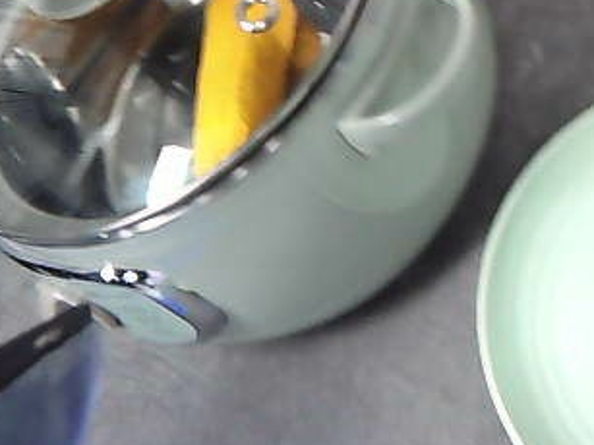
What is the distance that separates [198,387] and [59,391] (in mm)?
345

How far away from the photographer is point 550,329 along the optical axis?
368 millimetres

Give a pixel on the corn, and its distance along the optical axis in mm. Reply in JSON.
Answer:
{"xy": [246, 64], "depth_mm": 410}

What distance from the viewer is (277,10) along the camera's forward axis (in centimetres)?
43.4

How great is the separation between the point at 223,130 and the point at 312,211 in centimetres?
8.0

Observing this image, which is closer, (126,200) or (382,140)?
(382,140)

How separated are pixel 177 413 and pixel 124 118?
16.2 cm

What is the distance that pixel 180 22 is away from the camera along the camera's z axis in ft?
1.62

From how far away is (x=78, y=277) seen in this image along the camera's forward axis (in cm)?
36.4

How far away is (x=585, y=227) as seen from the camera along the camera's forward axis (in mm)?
377

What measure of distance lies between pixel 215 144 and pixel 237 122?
0.01 m

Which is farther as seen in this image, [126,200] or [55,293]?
[126,200]

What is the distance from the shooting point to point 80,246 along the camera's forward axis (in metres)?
0.35

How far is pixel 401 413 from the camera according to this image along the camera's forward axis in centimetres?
39.4

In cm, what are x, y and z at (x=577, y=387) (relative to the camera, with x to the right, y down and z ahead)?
(11.4, 6.8, 35.4)

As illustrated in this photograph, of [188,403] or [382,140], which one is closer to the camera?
[382,140]

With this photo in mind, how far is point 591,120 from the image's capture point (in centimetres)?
37.5

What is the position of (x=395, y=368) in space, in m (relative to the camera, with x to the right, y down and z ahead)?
(0.046, 0.067, 0.405)
